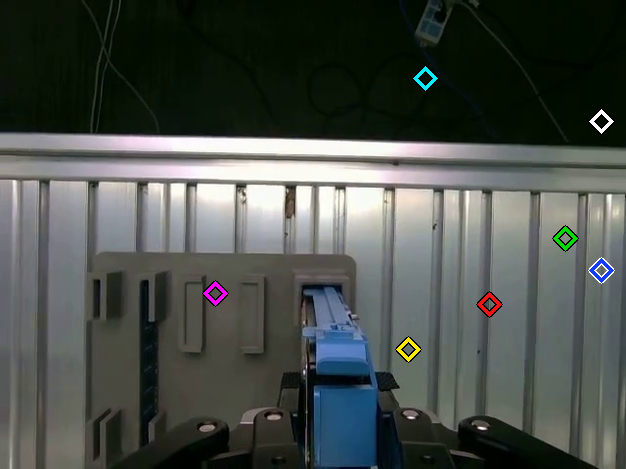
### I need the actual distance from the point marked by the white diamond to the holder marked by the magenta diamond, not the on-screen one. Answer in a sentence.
That's roughly 134.9 centimeters.

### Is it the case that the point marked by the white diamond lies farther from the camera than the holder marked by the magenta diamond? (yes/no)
yes

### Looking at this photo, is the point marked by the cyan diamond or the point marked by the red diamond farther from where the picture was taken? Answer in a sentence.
The point marked by the cyan diamond is farther.

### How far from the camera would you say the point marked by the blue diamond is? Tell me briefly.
31.8 centimeters.

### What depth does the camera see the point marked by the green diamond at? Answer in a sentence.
The point marked by the green diamond sits about 31.7 centimeters away.

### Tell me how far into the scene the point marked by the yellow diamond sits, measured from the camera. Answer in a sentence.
I'd say 31.7 centimeters.

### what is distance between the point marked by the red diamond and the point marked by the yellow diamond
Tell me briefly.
Roughly 7.7 centimeters in a straight line.

